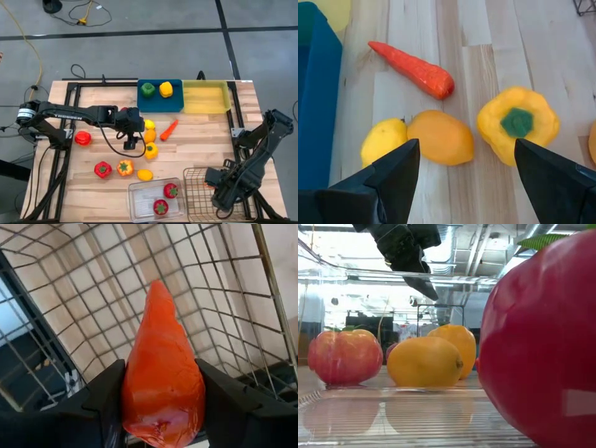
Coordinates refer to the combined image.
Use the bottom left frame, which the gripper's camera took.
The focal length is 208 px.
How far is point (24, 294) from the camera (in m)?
0.26
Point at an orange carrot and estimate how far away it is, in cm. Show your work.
Location: (161, 371)
Opposite edges: (127, 364), (196, 364)
Size in pixels = 196 − 127 = 69 px
Actual size ≈ 3.2 cm
Depth = focal length × actual size / size in pixels = 208 × 3.2 / 69 = 9.6 cm
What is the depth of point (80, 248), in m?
0.24
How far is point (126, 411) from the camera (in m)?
0.09
